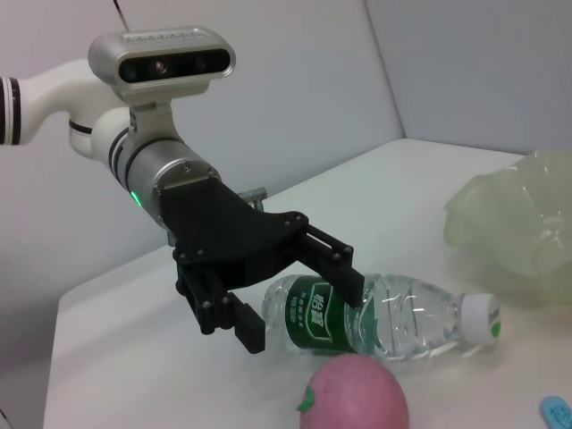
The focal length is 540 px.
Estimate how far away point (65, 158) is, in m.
0.78
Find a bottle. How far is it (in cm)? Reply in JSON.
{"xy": [407, 319], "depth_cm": 37.4}
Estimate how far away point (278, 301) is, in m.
0.43
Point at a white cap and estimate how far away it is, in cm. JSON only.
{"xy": [479, 308], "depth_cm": 34.7}
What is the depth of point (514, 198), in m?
0.49
